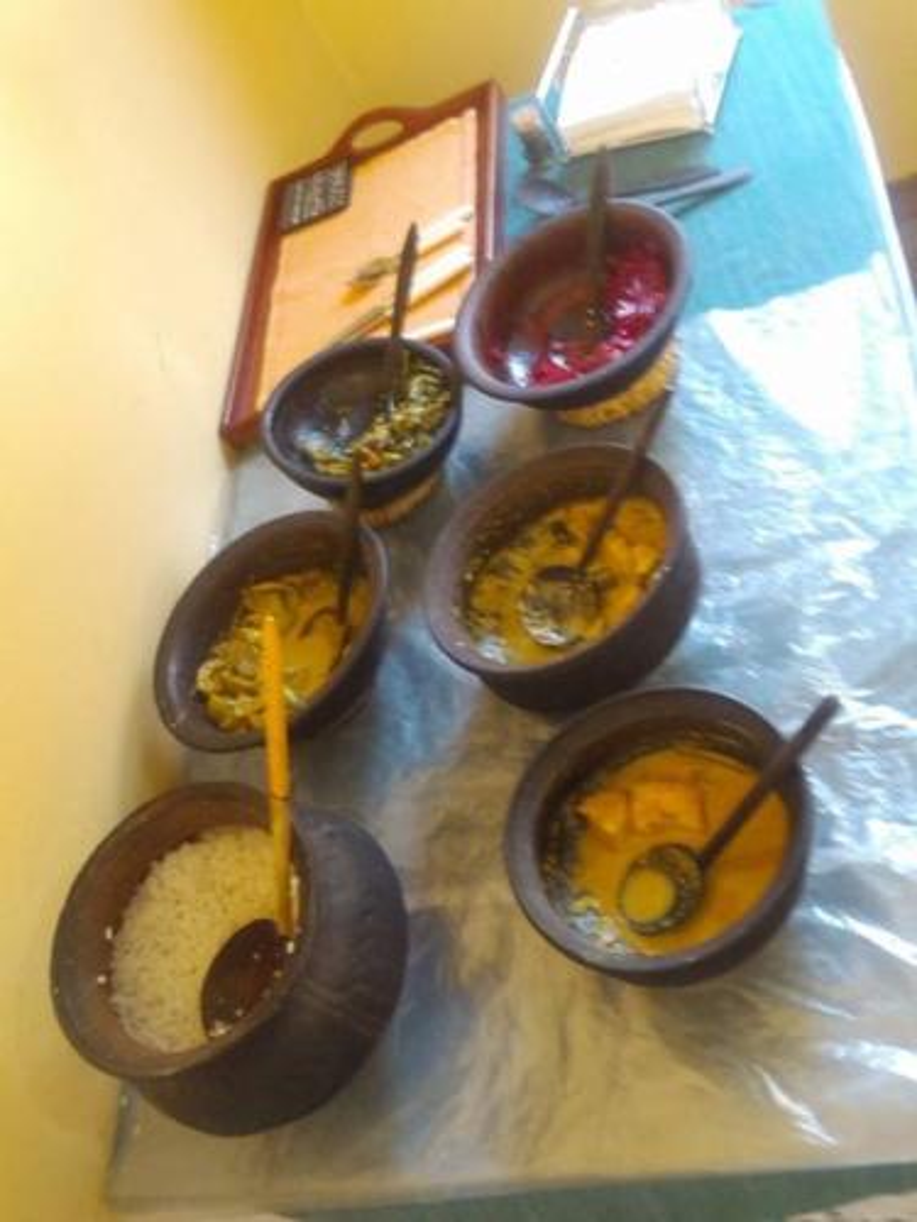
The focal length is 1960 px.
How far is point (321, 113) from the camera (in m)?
2.110
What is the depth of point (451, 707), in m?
1.428
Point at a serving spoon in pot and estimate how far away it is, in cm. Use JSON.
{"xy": [260, 934], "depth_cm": 129.8}
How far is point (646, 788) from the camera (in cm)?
127.2
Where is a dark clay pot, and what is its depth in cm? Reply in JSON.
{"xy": [284, 1017], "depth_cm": 119.7}
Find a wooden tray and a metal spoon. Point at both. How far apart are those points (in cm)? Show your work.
Wooden tray: at (363, 233), depth ≈ 185.4 cm
Metal spoon: at (573, 582), depth ≈ 139.8 cm
Offset across the image ≈ 37.9 cm
Depth offset = 185.4 − 139.8 = 45.6 cm
Distance = √(offset across the image² + depth offset²) = √(37.9² + 45.6²) = 59.3 cm
